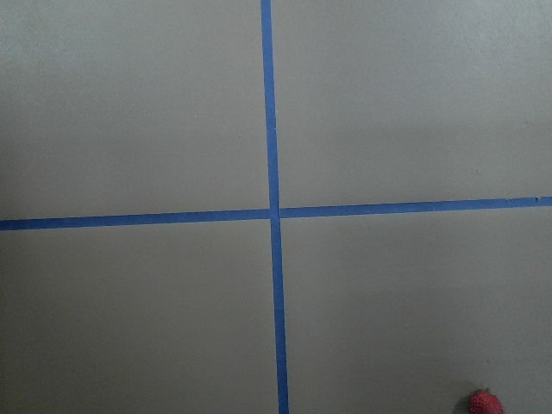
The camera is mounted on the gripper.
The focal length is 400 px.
Find the real distance, not the image one, between the point at [162, 288] and the point at [159, 121]. I need it in centimetres. -> Around 16.7 cm.
What depth would a depth sensor at the camera report for the point at [159, 121] (centimetres)? -> Around 40.1 cm.
The point at [162, 288] is how far from the camera (centimetres)? -> Around 39.9 cm.
Less than 70 cm between the lens and the point at [251, 122]? -> Yes.
Distance of the point at [251, 122] relative to the point at [465, 70] (centimetres)? -> Around 22.3 cm.
How far is the point at [473, 216] from me, looking through this camera (centimetres)? -> Around 40.4 cm.
What distance is the point at [350, 221] from the camera at (centimetres)? -> Around 40.2 cm.
